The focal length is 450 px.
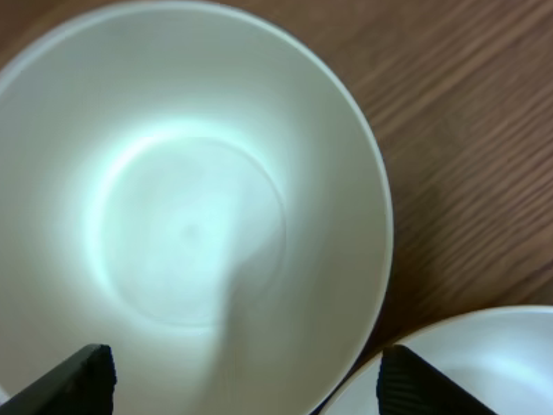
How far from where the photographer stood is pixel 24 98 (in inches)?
6.67

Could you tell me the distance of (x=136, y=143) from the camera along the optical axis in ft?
0.702

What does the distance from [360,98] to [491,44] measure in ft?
0.221

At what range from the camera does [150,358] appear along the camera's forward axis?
21.3 cm

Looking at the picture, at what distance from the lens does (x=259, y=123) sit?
209 millimetres

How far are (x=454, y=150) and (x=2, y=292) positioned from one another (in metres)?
0.211

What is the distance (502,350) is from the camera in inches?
8.09

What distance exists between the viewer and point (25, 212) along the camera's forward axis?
0.188 m

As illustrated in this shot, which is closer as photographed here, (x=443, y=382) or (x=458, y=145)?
(x=443, y=382)

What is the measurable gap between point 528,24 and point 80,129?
0.217m

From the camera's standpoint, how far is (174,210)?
0.721 feet

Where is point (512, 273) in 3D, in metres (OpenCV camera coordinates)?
(0.107, 0.030, 0.213)

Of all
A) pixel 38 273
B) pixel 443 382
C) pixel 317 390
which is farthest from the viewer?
pixel 38 273

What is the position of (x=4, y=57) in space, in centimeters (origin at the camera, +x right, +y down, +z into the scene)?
(-15.1, -8.3, 23.5)

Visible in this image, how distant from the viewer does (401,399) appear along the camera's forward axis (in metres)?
0.083

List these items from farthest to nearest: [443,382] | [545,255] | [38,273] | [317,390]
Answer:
[545,255] → [38,273] → [317,390] → [443,382]

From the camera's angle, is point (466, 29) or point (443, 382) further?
point (466, 29)

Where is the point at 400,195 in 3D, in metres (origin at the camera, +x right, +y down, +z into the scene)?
(0.058, -0.006, 0.219)

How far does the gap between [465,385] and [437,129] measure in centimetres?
11.8

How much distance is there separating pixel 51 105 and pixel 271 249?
117mm

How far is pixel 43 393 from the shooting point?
6.8 centimetres

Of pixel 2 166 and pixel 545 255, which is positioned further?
pixel 545 255

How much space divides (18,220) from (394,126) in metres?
0.178
